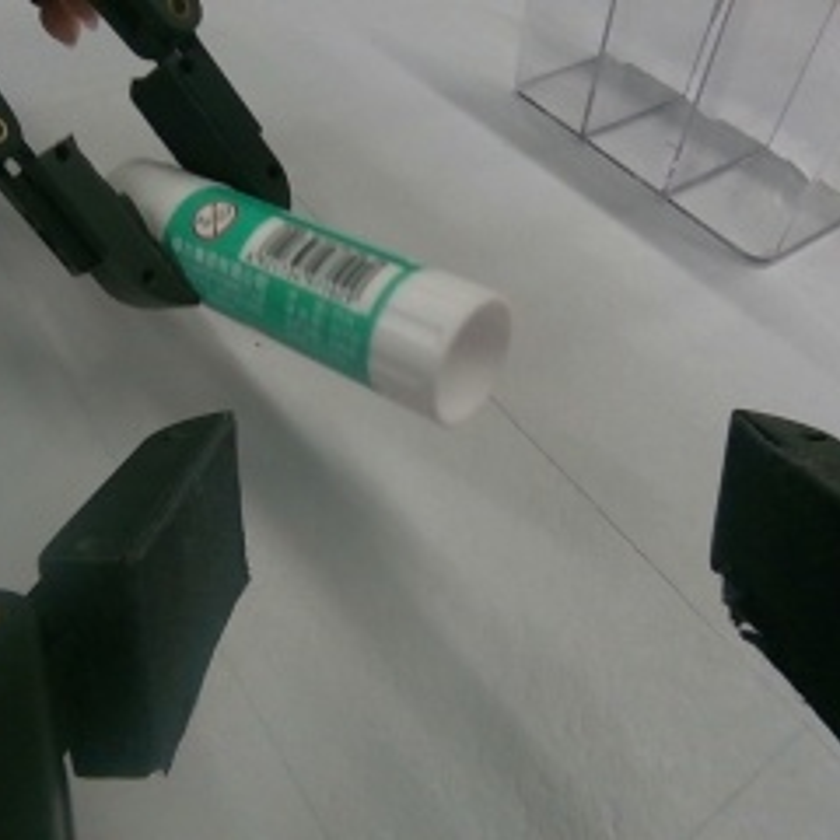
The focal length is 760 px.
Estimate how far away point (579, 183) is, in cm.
26.9
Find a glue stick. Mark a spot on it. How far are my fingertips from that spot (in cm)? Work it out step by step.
Where the fingertips would meet: at (472, 463), depth ≈ 11.2 cm
Glue stick: at (400, 323), depth ≈ 12.9 cm
Forward = object depth − fingertip depth = 12.9 − 11.2 = 1.7 cm
Right of the fingertips ≈ -1.1 cm
Down from the fingertips ≈ -2.3 cm
Distance = √(forward² + right² + down²) = √(1.7² + (-1.1)² + (-2.3)²) = 3.1 cm
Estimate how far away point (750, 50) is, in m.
0.214
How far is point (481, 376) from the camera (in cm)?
13.8
